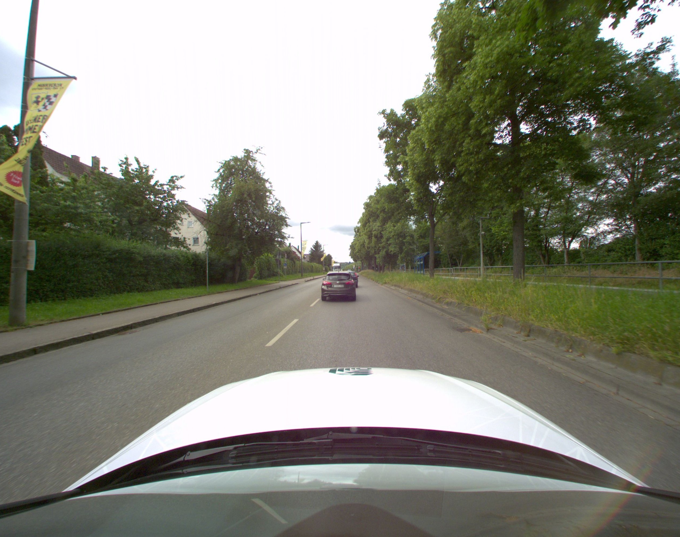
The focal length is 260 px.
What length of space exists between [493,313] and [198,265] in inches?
843

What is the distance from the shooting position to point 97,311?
9.92 m

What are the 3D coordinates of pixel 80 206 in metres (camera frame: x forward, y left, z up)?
(11.38, 10.98, 2.60)

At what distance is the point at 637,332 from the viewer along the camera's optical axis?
3415 millimetres

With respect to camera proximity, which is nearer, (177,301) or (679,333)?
(679,333)

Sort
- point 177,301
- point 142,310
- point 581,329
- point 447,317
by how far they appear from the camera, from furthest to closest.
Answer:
1. point 177,301
2. point 142,310
3. point 447,317
4. point 581,329

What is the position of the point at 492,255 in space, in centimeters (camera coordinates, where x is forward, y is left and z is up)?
(3582, -2142, 174)

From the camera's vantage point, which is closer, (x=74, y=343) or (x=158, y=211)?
(x=74, y=343)

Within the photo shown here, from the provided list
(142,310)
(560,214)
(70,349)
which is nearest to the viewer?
(70,349)

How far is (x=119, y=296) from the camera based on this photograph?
13547 millimetres

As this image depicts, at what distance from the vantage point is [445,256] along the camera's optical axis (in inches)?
2190

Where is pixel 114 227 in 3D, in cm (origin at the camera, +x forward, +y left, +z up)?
(1298, 1092, 197)

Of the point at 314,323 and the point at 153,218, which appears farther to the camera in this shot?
the point at 153,218

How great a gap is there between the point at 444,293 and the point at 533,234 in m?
23.0

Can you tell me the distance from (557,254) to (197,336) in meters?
31.8

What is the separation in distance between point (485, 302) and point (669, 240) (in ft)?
65.7

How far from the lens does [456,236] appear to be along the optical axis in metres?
45.5

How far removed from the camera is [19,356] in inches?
210

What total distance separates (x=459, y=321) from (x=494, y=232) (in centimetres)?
3079

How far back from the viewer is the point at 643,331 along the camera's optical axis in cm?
333

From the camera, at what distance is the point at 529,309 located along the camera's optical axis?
226 inches

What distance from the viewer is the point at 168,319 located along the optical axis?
375 inches

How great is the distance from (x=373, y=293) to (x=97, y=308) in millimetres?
13361
